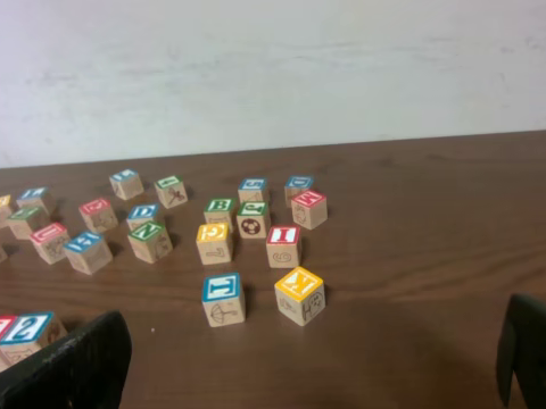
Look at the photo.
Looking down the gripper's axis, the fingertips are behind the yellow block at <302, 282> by 18.0 cm.
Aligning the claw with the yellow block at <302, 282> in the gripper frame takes 0.5 cm left and 11.6 cm down.
